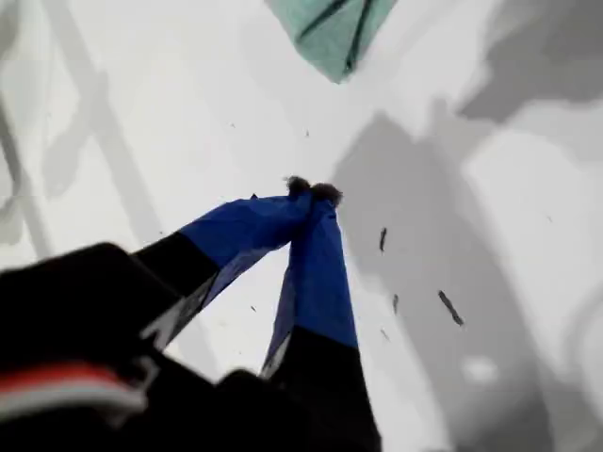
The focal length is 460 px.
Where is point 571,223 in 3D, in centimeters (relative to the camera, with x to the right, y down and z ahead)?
(11.2, -0.1, 19.2)

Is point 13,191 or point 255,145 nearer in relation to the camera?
point 255,145

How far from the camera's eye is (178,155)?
313 mm

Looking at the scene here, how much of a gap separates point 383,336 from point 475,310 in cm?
5.2

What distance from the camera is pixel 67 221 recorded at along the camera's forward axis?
1.296 ft

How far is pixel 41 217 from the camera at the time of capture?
0.414 m

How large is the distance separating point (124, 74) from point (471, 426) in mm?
309

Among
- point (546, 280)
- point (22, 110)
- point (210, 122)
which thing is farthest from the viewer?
point (22, 110)

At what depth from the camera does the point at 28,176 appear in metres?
0.415

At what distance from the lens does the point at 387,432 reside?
263 mm

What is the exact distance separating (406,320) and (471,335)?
1.29 inches

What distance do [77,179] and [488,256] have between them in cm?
31.6

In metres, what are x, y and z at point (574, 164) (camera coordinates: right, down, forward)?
(0.108, -0.024, 0.183)

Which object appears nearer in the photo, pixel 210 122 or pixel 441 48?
pixel 441 48

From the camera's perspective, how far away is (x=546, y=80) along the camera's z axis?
0.184m

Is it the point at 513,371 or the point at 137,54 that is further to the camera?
the point at 137,54

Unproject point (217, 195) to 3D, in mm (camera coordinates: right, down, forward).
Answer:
(-53, -20, 300)

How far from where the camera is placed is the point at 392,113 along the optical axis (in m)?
0.229

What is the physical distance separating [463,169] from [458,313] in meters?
0.071

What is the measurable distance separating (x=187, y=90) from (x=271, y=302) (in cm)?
14.6

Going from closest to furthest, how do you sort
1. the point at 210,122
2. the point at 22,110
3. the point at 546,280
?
the point at 546,280, the point at 210,122, the point at 22,110

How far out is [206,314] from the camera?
1.064 ft

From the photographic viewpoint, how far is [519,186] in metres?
0.203
